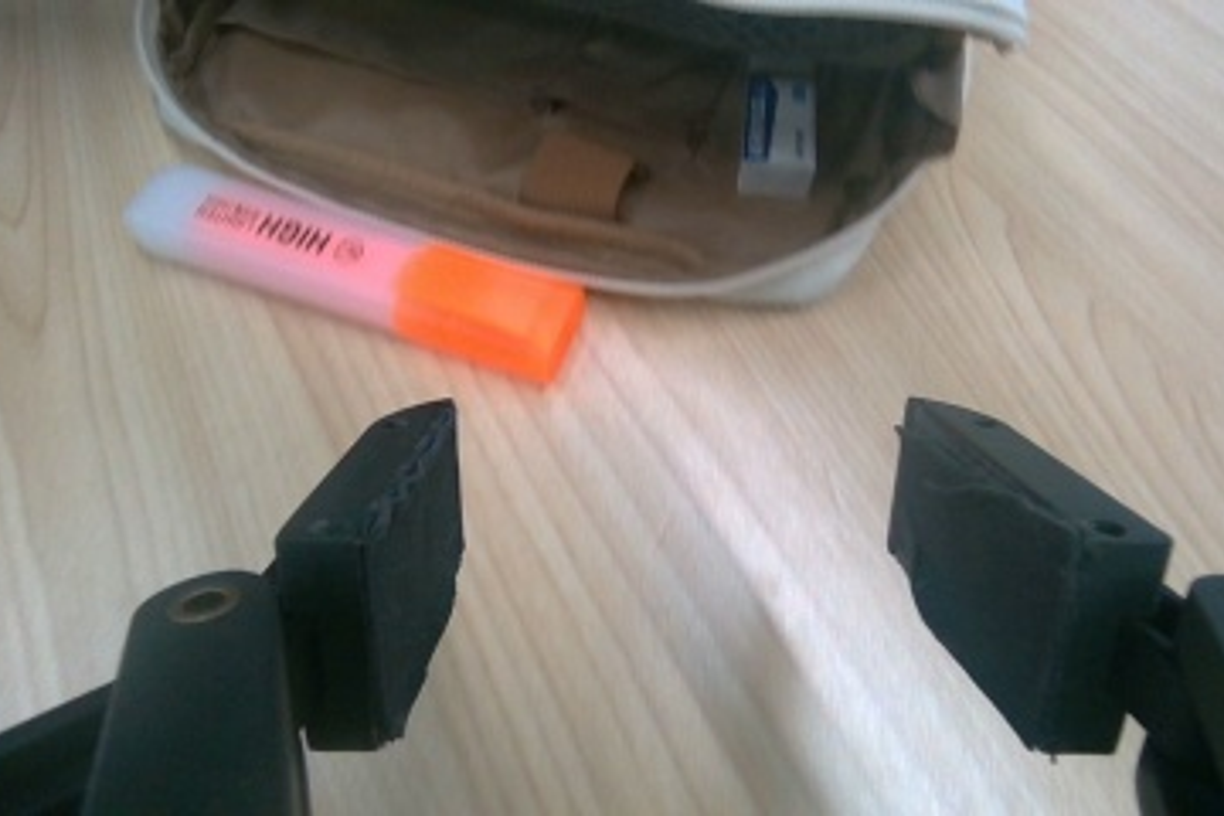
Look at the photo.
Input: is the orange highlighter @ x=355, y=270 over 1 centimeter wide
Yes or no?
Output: yes
